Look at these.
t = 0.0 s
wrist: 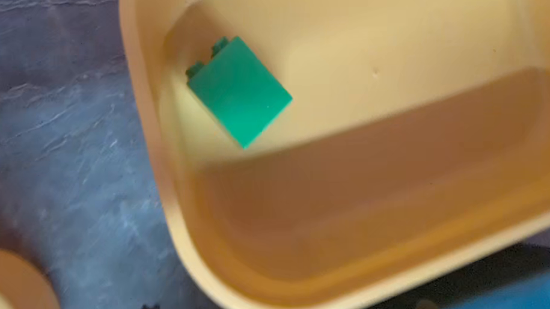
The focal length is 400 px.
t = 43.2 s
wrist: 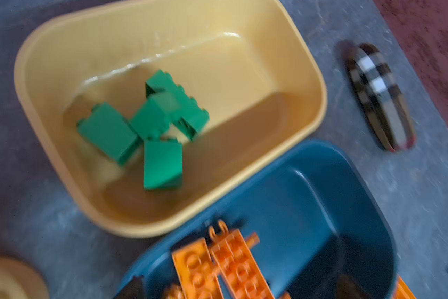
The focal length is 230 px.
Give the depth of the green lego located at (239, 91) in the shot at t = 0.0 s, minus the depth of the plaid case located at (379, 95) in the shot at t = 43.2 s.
-14.3 centimetres
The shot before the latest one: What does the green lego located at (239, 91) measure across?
3.9 centimetres
